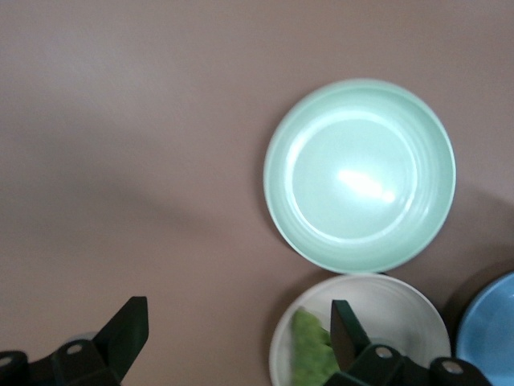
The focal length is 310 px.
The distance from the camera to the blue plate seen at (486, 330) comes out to 13.8 inches.
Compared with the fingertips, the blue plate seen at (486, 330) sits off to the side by 10.5 inches to the right.
